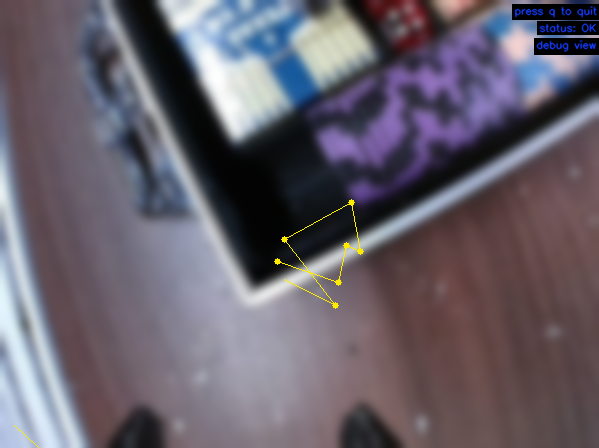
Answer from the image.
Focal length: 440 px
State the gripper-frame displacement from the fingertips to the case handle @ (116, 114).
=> The hand-frame displacement from the fingertips to the case handle @ (116, 114) is 6.1 cm left, 4.3 cm up and 12.9 cm forward.
